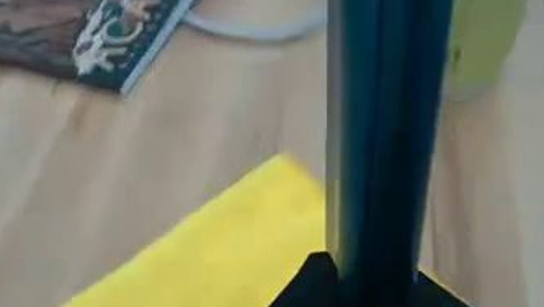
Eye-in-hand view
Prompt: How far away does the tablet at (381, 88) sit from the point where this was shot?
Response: About 60 millimetres from the camera.

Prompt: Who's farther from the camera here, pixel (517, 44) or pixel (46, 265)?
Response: My answer is pixel (517, 44).

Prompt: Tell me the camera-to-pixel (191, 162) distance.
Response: Somewhere near 305 millimetres.

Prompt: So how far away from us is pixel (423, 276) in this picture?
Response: It's about 90 millimetres away.

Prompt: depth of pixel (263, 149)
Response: Around 309 millimetres.

